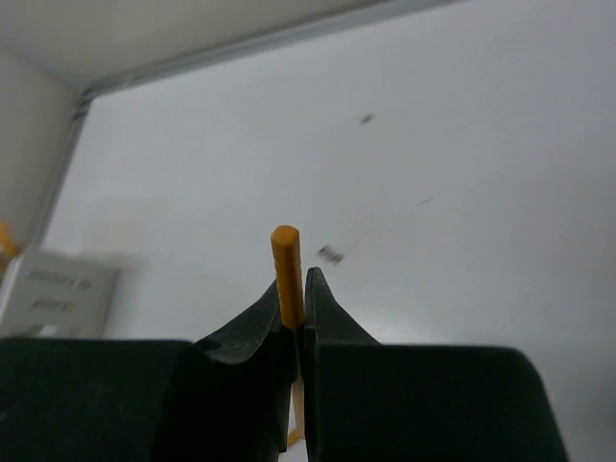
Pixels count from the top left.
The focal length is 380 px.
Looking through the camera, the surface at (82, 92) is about 0.803 m away.
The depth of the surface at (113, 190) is 0.614 m.
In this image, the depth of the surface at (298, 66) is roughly 0.524 m.
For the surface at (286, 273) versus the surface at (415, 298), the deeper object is the surface at (415, 298).
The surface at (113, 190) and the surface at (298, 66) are 0.360 m apart.
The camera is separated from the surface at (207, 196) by 0.516 m.
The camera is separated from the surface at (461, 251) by 0.352 m.
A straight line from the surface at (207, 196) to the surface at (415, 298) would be 0.310 m long.
